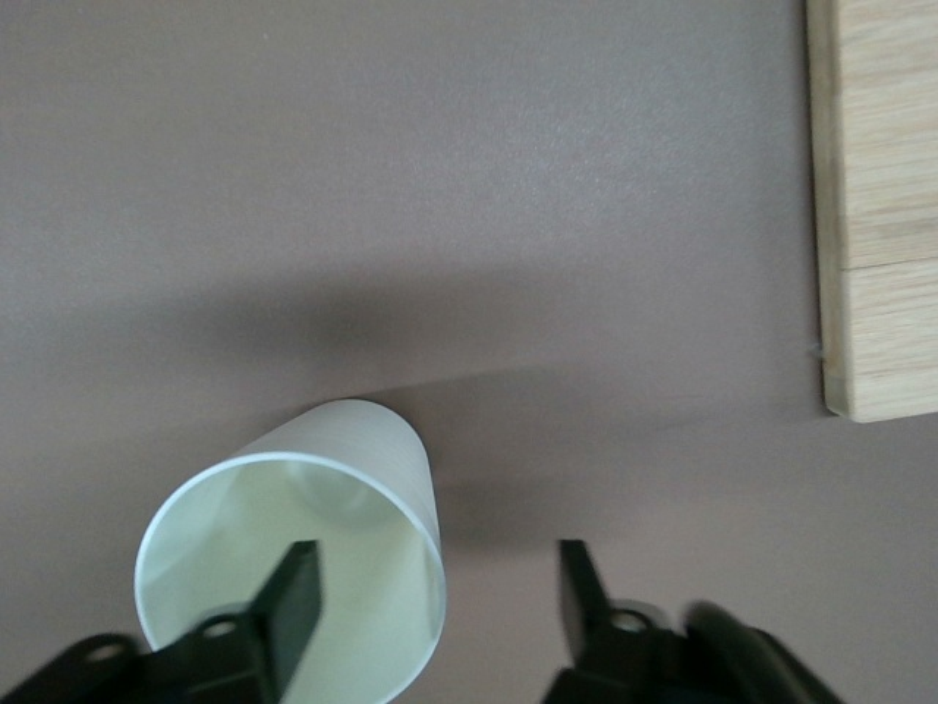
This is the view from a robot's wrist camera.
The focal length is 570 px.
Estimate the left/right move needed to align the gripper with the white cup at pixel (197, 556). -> Left by 6.4cm.
